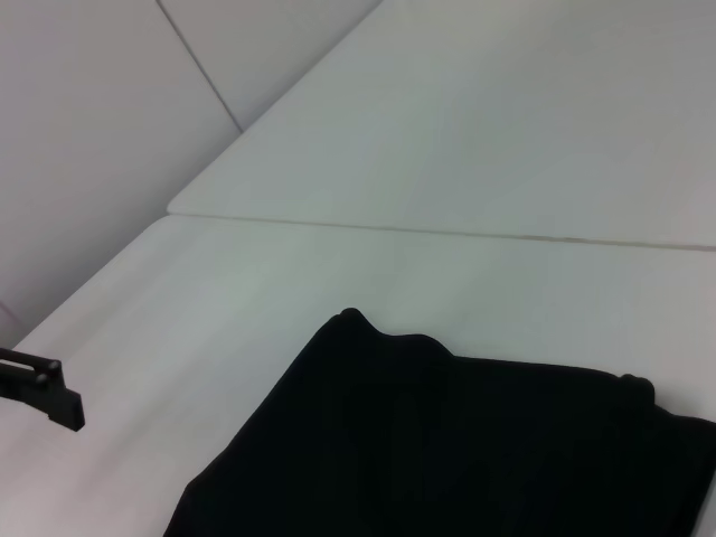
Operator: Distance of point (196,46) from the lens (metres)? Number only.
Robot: 0.917
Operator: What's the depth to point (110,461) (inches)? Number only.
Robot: 20.7
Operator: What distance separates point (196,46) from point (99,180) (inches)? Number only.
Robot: 8.8
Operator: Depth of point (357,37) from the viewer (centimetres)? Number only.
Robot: 104.5
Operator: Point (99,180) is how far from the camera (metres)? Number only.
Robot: 0.868
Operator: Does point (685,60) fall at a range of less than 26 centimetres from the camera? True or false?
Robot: false
